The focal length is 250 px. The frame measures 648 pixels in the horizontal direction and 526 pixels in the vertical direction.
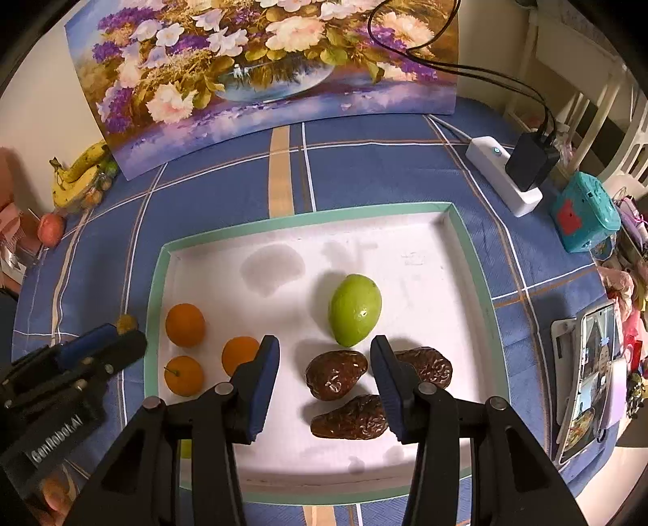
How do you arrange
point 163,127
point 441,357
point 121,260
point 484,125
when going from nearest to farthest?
point 441,357 → point 121,260 → point 163,127 → point 484,125

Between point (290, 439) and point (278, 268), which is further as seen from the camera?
point (278, 268)

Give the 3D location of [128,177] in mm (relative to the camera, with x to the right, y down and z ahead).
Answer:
(-353, -182, 322)

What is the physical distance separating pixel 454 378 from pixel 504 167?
0.819ft

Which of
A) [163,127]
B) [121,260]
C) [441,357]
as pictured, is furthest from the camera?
[163,127]

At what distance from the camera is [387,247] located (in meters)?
0.220

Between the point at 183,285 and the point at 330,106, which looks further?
the point at 330,106

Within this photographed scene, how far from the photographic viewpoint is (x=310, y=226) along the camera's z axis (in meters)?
0.220

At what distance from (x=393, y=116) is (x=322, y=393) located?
370mm

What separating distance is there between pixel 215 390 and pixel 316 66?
36.5cm

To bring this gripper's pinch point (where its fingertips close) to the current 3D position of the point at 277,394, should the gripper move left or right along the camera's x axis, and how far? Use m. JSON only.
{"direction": "left", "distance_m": 0.037}

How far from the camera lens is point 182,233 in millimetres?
249

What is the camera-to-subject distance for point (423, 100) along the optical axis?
28.7 cm

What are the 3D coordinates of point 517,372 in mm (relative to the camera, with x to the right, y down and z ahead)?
(177, 86, 161)

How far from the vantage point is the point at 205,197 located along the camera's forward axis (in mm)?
266

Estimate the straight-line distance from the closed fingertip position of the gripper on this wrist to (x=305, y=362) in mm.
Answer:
67

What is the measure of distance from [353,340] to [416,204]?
0.130m

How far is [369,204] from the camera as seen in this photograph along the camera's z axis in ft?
0.775

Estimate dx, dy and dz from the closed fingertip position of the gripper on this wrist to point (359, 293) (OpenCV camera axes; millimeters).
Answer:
(24, -25, 40)

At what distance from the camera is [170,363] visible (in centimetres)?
16.7

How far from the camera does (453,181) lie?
247mm

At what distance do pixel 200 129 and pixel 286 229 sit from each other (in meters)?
0.248

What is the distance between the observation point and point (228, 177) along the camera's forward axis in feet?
0.905

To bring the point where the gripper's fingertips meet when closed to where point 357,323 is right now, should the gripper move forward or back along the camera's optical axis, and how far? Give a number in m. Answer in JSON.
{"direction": "forward", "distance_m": 0.038}

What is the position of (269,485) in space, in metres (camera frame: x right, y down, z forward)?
(-0.043, 0.170, 0.147)

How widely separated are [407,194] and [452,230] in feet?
0.209

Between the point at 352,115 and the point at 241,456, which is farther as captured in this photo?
the point at 352,115
